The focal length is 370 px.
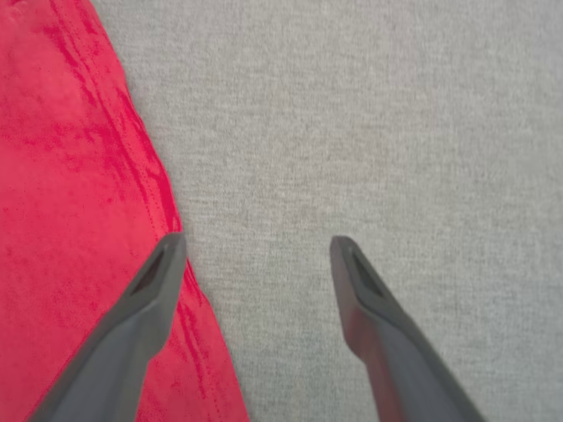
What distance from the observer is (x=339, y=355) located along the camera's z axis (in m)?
0.175

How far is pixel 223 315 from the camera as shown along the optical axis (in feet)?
0.568

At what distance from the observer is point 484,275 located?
188 millimetres

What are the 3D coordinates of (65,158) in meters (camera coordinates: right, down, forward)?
(-0.112, -0.027, 0.181)

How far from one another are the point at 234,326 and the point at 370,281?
0.327 feet

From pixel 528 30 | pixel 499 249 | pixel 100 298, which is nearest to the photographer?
pixel 100 298

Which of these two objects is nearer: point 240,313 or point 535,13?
point 240,313

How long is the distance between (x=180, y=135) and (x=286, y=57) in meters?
0.072

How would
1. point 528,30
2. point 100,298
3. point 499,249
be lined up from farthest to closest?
point 528,30 → point 499,249 → point 100,298

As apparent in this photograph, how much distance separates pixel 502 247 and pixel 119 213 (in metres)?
0.189

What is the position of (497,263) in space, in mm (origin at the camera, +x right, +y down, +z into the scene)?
(104, 25, 190)

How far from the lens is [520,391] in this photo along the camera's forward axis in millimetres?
177

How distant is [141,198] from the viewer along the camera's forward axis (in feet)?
0.588

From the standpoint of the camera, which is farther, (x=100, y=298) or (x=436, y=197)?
(x=436, y=197)

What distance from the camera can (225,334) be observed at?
0.171 m

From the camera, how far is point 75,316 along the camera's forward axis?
164 millimetres

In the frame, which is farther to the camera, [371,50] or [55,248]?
[371,50]

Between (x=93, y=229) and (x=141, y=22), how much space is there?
121 millimetres

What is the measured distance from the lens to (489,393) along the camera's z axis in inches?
6.92

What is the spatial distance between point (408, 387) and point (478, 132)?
0.175 meters

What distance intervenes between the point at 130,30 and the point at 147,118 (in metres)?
0.058

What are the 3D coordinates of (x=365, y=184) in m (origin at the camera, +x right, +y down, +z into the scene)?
(0.041, -0.013, 0.191)

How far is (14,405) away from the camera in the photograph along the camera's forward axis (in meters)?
0.154
